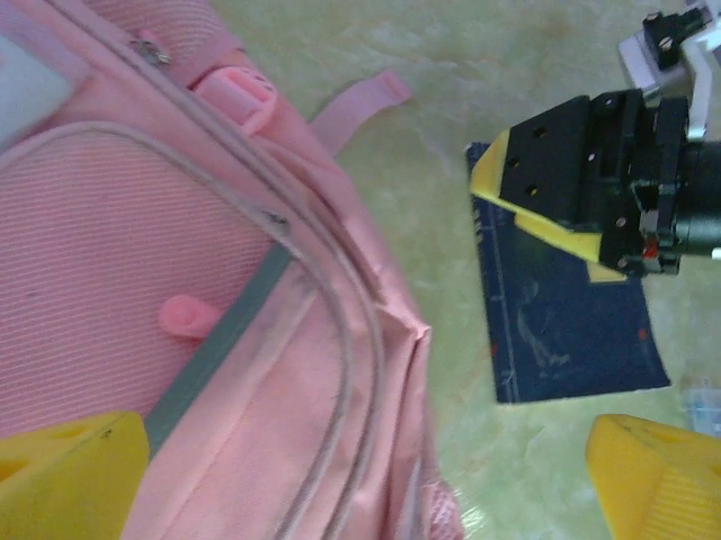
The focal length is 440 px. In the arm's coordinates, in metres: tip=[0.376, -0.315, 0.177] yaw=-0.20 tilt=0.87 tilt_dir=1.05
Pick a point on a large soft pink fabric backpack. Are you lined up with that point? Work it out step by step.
Large soft pink fabric backpack: at (201, 280)
Spot straight below the gripper: (295, 405)
Error right in the image ~ -0.039 m
Error up in the image ~ 0.044 m
Image right, in the arm's axes = (cos(yaw), sin(yaw)) = (cos(-0.20), sin(-0.20)) = (0.980, -0.199)
Image up, in the arm's axes = (-sin(yaw), cos(yaw)) = (0.199, 0.980)
Move = error right * image right + error up * image up = -0.039 * (0.980, -0.199) + 0.044 * (0.199, 0.980) = (-0.029, 0.051) m
New position = tip + move = (0.376, -0.315) + (-0.029, 0.051) = (0.347, -0.264) m
Length of the move = sqrt((-0.029)**2 + 0.051**2) = 0.059 m
Lined up (within 0.02 m)? 0.059 >= 0.02, so no
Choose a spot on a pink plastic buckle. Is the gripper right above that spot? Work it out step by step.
Pink plastic buckle: at (237, 90)
Spot straight below the gripper: (295, 405)
Error right in the image ~ -0.033 m
Error up in the image ~ 0.142 m
Image right, in the arm's axes = (cos(yaw), sin(yaw)) = (cos(-0.20), sin(-0.20)) = (0.980, -0.199)
Image up, in the arm's axes = (-sin(yaw), cos(yaw)) = (0.199, 0.980)
Move = error right * image right + error up * image up = -0.033 * (0.980, -0.199) + 0.142 * (0.199, 0.980) = (-0.004, 0.146) m
New position = tip + move = (0.376, -0.315) + (-0.004, 0.146) = (0.372, -0.169) m
Length of the move = sqrt((-0.004)**2 + 0.146**2) = 0.146 m
Lined up (within 0.02 m)? 0.146 >= 0.02, so no
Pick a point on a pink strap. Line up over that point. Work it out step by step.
Pink strap: at (368, 96)
Spot straight below the gripper: (295, 405)
Error right in the image ~ 0.054 m
Error up in the image ~ 0.206 m
Image right, in the arm's axes = (cos(yaw), sin(yaw)) = (cos(-0.20), sin(-0.20)) = (0.980, -0.199)
Image up, in the arm's axes = (-sin(yaw), cos(yaw)) = (0.199, 0.980)
Move = error right * image right + error up * image up = 0.054 * (0.980, -0.199) + 0.206 * (0.199, 0.980) = (0.094, 0.191) m
New position = tip + move = (0.376, -0.315) + (0.094, 0.191) = (0.470, -0.124) m
Length of the move = sqrt(0.094**2 + 0.191**2) = 0.213 m
Already lined up (within 0.02 m)? 0.213 >= 0.02, so no
